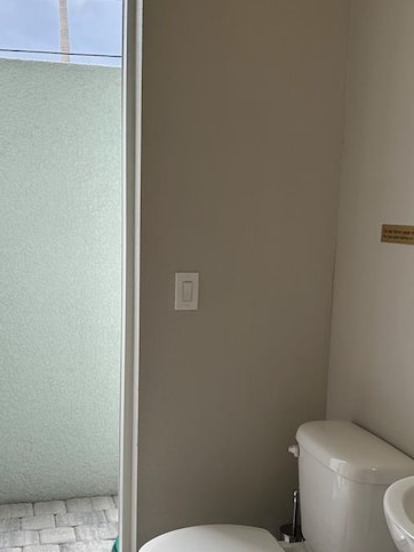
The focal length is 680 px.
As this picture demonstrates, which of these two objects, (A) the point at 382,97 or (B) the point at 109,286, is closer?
(A) the point at 382,97

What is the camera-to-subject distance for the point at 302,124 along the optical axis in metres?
2.23

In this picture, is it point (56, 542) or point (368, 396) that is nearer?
point (368, 396)

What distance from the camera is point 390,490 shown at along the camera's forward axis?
1335mm

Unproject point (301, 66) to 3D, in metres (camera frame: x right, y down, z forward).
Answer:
(0.29, -0.66, 2.21)

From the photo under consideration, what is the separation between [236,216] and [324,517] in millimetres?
948

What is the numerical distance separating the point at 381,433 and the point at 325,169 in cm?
86

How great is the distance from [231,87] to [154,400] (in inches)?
40.0

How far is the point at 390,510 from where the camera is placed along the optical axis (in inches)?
49.4

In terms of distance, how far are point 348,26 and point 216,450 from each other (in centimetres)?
143

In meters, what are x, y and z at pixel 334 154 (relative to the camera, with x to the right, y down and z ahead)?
(0.41, -0.39, 2.27)

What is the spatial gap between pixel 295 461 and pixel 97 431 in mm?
1079

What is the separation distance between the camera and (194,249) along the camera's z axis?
2161 millimetres

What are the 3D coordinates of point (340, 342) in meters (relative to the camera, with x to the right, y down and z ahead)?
(0.44, 0.22, 2.27)

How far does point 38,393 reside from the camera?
9.70 ft

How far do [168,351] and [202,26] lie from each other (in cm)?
100

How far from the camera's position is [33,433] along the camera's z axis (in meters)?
2.96

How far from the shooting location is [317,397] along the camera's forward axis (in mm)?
2342

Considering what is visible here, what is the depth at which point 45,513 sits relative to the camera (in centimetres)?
289

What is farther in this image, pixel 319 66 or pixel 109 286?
pixel 109 286

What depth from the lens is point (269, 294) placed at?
2.25m
